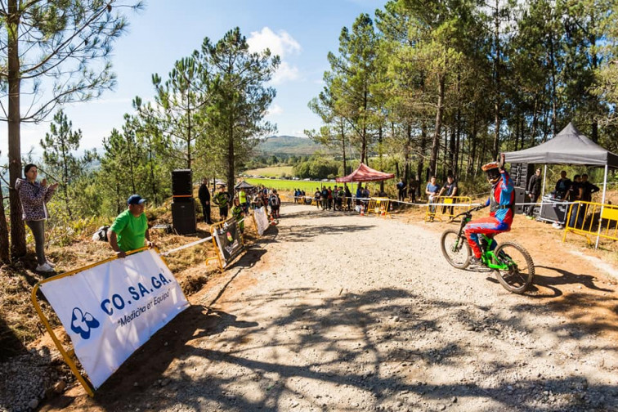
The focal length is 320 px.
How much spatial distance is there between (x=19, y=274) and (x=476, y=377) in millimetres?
7239

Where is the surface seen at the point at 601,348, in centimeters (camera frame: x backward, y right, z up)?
(-350, 322, -157)

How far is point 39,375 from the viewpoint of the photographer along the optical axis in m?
3.65

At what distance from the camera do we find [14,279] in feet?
17.8

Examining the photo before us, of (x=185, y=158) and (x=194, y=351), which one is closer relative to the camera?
(x=194, y=351)

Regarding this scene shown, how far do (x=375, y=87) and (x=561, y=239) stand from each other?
1323cm

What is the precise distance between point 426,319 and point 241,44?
19.2 metres

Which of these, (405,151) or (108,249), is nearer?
(108,249)

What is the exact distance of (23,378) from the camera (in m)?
3.57

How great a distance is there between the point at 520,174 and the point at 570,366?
512 inches

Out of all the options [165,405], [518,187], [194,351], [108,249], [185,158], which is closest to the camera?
[165,405]

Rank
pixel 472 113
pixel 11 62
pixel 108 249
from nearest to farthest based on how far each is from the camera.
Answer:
pixel 11 62 < pixel 108 249 < pixel 472 113

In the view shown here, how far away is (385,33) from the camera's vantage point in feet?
66.5

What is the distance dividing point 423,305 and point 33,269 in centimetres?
691

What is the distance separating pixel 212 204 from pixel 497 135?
20402mm

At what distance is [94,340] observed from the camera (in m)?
3.53

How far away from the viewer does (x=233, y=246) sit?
866 centimetres

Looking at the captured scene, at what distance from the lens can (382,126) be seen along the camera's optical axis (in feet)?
75.5

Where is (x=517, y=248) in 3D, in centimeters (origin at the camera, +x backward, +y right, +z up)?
(-490, 321, -65)

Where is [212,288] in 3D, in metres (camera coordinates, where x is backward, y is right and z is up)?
(-6.32, -1.91, -1.65)

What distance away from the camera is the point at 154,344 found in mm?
4258

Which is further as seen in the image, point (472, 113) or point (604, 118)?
point (472, 113)

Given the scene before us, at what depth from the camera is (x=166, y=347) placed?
418 cm
